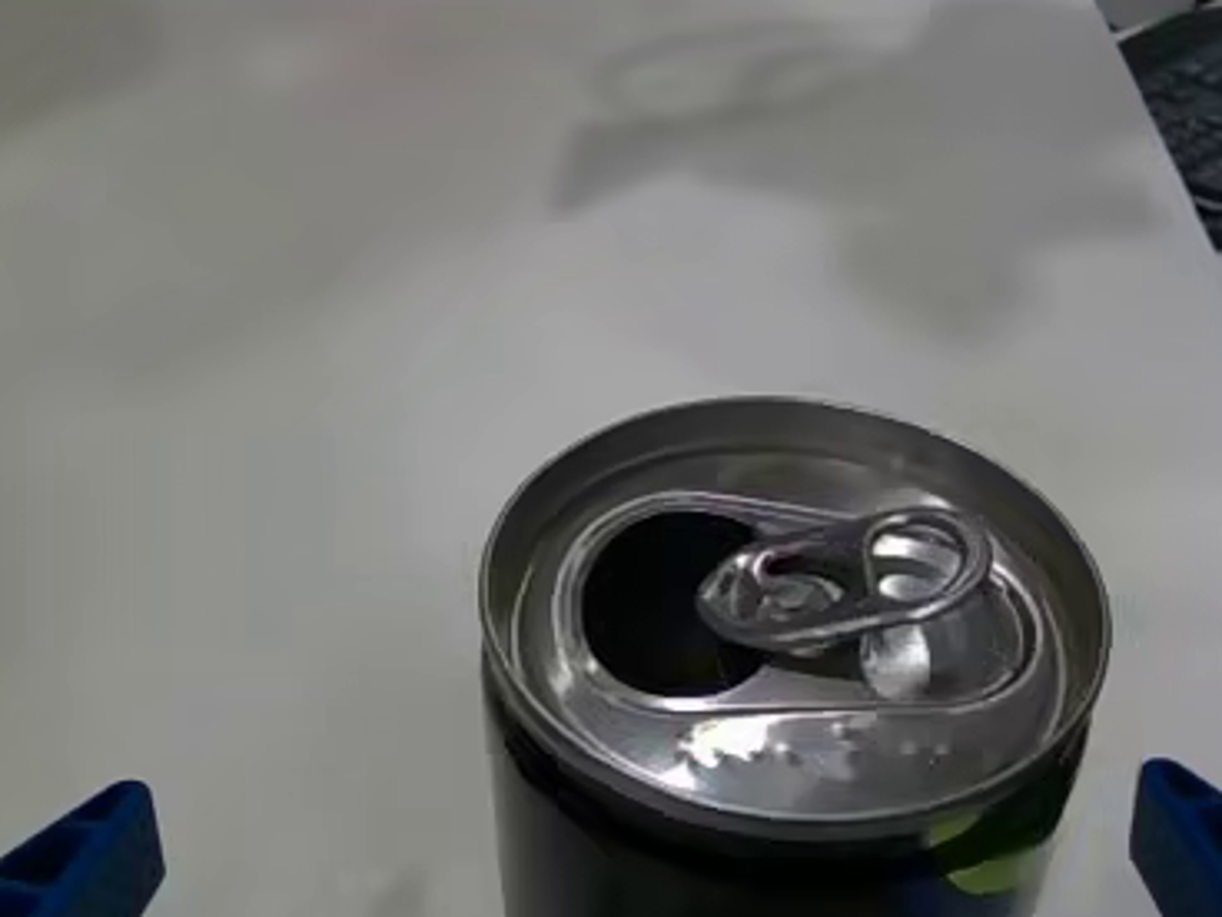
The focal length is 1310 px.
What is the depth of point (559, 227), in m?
0.395
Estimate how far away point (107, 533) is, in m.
0.275
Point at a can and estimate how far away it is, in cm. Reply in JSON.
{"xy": [782, 779], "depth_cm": 9.5}
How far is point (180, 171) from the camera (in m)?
0.423
